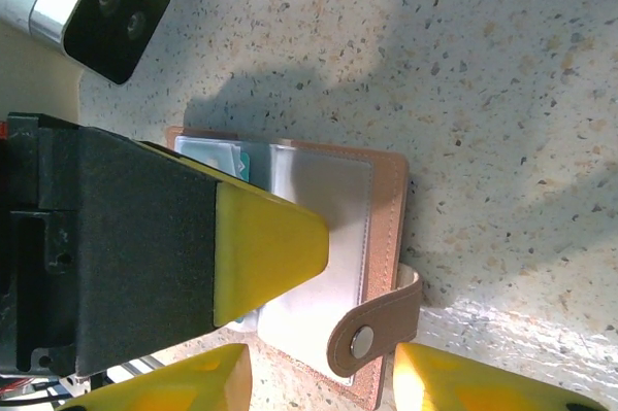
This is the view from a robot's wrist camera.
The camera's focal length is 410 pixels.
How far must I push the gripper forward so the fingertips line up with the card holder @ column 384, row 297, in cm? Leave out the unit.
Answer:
3.5
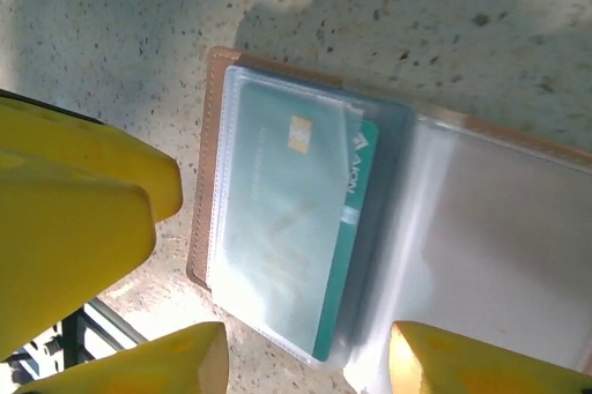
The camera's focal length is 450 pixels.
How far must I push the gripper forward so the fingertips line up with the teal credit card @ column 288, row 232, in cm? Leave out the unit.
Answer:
6.1
